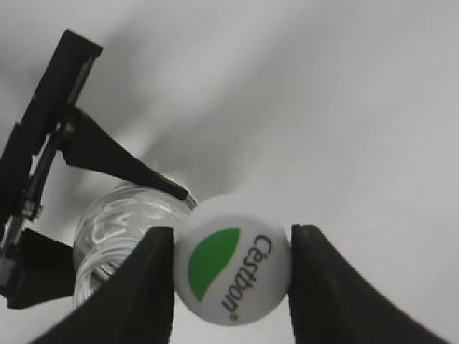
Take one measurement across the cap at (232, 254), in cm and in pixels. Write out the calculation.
Physical size: about 3.3 cm
Edges: (230, 326), (234, 199)
Size in pixels = sqrt((234 - 230)^2 + (326 - 199)^2) = 127 px
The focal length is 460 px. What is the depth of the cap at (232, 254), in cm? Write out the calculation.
Distance = focal length * physical size / size in pixels = 460 * 3.3 / 127 = 12.0 cm
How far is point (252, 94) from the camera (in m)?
0.321
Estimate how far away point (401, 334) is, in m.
0.072
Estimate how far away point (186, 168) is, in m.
0.320
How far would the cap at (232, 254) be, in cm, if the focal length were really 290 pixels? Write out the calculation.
Distance = focal length * physical size / size in pixels = 290 * 3.3 / 127 = 7.5 cm
